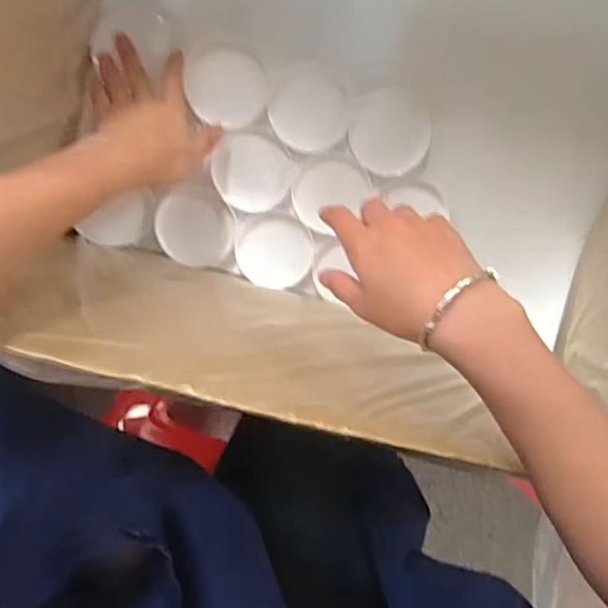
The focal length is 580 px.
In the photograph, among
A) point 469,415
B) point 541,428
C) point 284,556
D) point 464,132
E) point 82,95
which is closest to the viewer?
point 541,428

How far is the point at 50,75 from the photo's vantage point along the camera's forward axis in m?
0.469

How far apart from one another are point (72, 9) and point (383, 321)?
360mm

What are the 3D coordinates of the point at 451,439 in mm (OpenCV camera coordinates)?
(92, 84, 353)

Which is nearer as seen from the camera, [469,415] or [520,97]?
[469,415]

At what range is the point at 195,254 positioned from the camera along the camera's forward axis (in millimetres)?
595

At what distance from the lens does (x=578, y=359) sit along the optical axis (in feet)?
1.762

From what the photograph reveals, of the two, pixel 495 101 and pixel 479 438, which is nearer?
pixel 479 438

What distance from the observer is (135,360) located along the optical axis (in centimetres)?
35.0

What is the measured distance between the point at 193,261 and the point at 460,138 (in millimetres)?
298

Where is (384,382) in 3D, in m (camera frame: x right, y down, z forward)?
(0.056, 0.054, 0.397)

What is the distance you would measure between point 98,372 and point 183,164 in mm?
217

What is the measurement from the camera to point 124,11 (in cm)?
53.7

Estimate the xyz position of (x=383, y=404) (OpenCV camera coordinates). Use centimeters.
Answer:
(5.2, 6.5, 37.4)

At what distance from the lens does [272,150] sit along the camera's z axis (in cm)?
56.9

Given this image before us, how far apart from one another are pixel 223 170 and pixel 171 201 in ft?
0.192

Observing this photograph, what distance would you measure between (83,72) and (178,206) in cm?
13.6

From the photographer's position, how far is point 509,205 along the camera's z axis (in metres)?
0.586

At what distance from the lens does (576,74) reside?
20.99 inches

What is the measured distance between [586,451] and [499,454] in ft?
0.190

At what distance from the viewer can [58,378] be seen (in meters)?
0.337

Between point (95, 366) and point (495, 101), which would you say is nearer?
point (95, 366)

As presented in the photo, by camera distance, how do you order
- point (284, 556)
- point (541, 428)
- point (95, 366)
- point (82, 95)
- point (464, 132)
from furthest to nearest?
1. point (464, 132)
2. point (82, 95)
3. point (284, 556)
4. point (95, 366)
5. point (541, 428)
